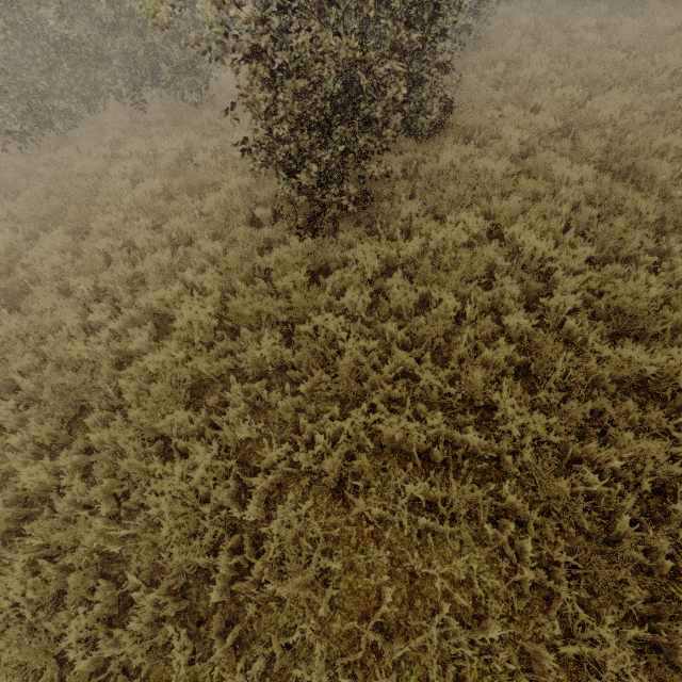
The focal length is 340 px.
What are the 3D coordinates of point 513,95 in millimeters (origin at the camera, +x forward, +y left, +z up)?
(8109, -4093, 5841)

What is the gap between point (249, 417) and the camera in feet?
14.0

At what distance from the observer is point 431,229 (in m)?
5.95

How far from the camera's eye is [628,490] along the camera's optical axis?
3.39 metres

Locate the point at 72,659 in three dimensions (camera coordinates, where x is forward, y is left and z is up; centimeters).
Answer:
(298, 234, -278)

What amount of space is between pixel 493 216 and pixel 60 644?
316 inches

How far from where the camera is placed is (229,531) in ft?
12.3

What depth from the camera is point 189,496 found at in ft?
12.2

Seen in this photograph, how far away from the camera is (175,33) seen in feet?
29.9

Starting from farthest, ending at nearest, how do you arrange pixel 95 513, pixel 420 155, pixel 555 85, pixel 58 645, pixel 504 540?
pixel 555 85
pixel 420 155
pixel 95 513
pixel 58 645
pixel 504 540

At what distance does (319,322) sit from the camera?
4.59 m

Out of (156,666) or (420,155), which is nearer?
(156,666)

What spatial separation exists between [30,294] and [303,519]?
6470 mm

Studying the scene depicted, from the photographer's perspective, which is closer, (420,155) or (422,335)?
(422,335)

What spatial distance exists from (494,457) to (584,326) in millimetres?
2096

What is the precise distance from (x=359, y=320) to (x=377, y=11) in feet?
14.9

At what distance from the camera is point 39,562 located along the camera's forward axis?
3.48m

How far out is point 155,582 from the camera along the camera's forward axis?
3.54 metres

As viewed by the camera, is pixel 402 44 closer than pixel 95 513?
No

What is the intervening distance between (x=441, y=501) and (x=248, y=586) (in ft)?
6.89

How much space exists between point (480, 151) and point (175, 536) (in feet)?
28.4

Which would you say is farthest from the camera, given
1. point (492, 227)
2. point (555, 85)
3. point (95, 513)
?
point (555, 85)

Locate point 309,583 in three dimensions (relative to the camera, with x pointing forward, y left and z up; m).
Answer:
(3.35, 0.31, -2.38)
